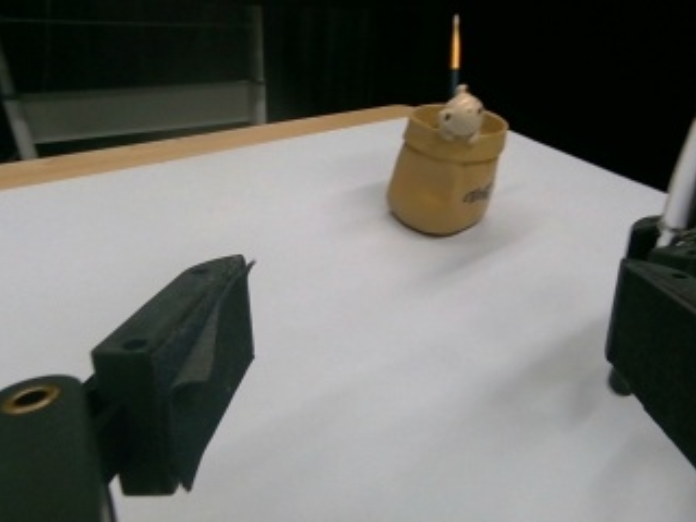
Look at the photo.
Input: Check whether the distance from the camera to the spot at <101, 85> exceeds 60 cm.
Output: yes
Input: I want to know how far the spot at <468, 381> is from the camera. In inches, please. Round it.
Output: It's about 9 in away.
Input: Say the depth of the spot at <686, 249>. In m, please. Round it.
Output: About 0.15 m from the camera.
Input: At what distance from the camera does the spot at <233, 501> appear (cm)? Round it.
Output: Roughly 18 cm.
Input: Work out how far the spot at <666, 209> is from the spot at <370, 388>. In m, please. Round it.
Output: It comes to 0.15 m.
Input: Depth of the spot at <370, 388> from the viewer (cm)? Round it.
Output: I'd say 23 cm.
